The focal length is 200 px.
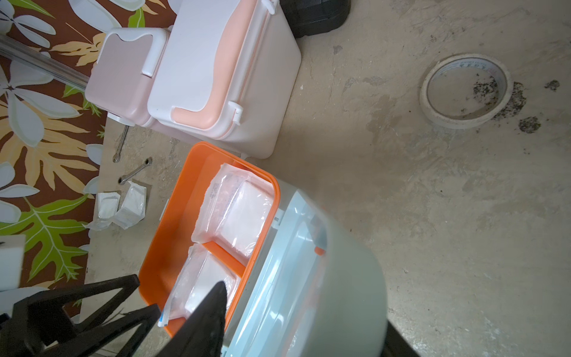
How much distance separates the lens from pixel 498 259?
0.751ft

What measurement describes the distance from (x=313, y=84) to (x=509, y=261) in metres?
0.35

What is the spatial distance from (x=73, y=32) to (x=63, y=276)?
63.7 centimetres

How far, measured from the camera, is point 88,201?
0.66m

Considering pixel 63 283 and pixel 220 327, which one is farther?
pixel 63 283

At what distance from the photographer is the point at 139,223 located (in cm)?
51.3

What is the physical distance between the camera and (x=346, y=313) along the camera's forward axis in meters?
0.06

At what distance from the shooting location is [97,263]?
1.844 feet

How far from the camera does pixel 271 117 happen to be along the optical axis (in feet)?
1.10

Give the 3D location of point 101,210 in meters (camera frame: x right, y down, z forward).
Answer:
(-0.535, 0.089, 0.588)

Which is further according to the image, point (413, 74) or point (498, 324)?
point (413, 74)

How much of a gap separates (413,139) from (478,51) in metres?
0.13

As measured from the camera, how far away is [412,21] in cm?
31.3

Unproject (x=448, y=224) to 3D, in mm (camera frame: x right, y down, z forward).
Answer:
(207, 55, 252)

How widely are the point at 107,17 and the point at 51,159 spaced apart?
0.42 metres

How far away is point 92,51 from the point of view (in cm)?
59.3

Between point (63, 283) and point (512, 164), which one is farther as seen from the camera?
point (63, 283)
